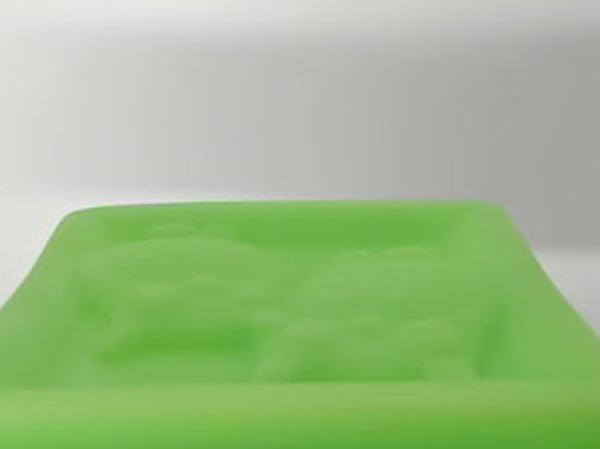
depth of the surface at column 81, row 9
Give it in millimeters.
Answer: Depth: 227 mm.
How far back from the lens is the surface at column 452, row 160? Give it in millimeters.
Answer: 236 mm.
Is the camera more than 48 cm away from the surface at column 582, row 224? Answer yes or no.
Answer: No
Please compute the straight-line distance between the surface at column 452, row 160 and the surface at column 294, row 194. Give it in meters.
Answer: Around 0.042 m.
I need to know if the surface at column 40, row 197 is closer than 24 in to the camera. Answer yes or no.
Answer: Yes
